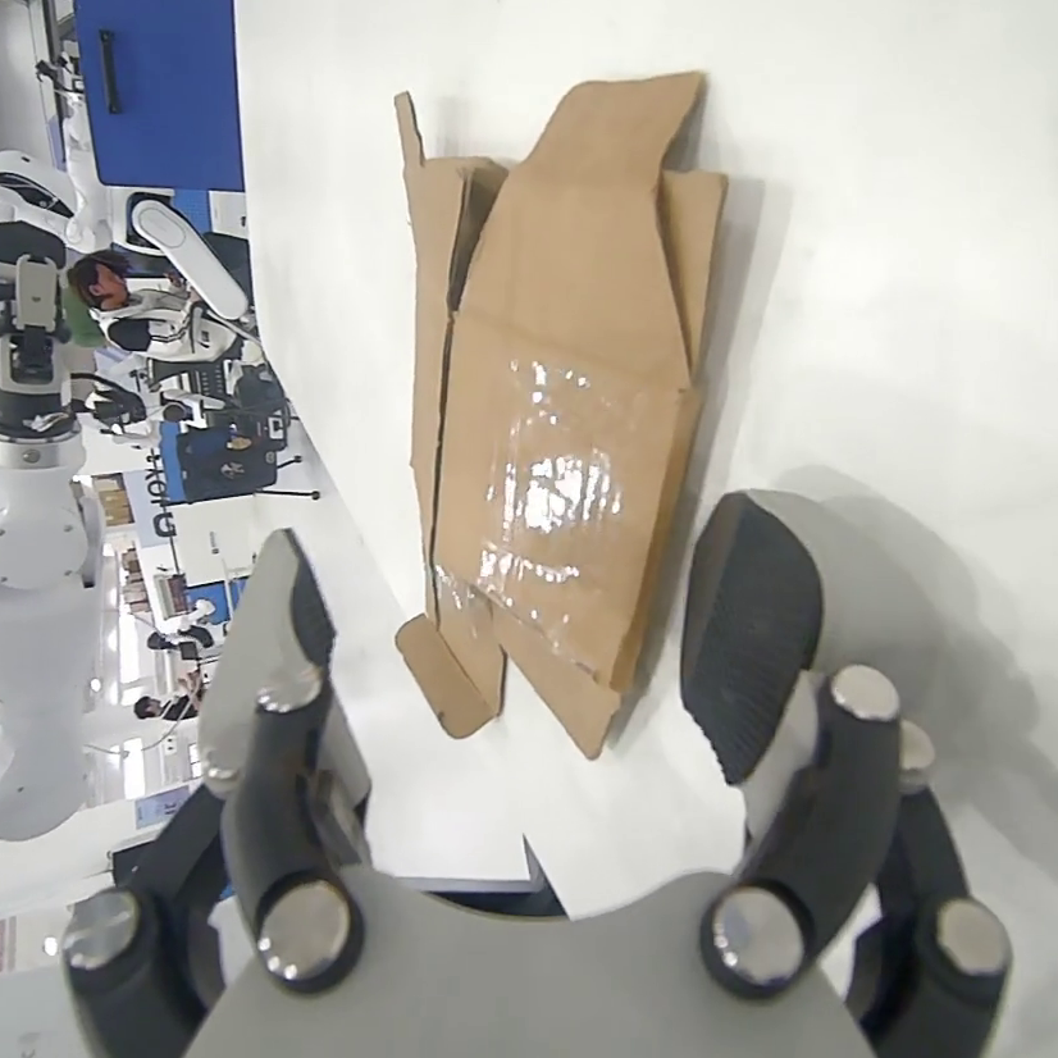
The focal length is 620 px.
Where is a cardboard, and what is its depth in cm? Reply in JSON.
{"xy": [562, 276], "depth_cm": 13.9}
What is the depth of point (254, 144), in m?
0.526
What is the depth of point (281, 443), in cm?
440.3
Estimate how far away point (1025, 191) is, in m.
0.076
